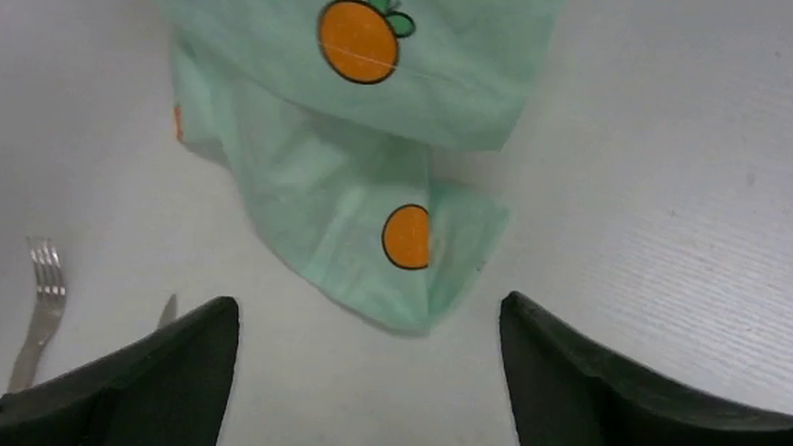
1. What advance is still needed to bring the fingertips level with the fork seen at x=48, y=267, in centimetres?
14.2
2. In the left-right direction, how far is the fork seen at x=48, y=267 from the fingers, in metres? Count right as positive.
-0.221
